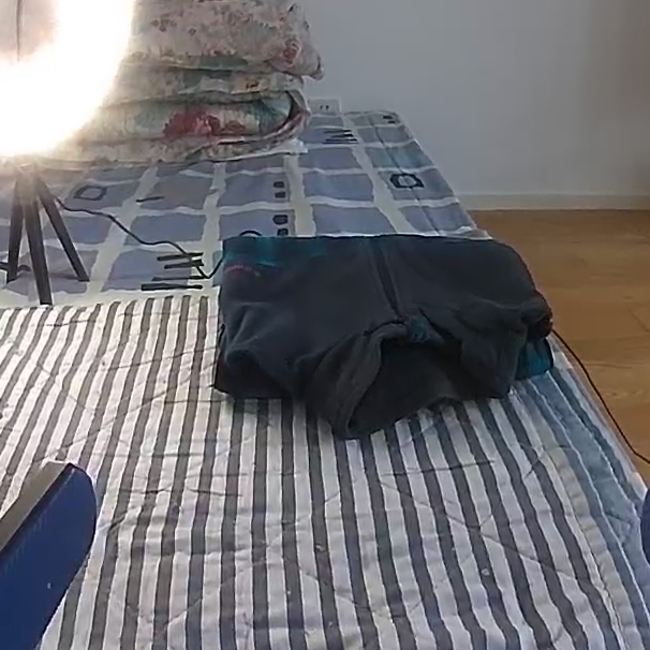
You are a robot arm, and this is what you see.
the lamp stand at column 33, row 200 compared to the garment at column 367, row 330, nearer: the garment
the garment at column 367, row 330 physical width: 31.7 cm
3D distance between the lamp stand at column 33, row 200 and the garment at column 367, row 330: 47.4 cm
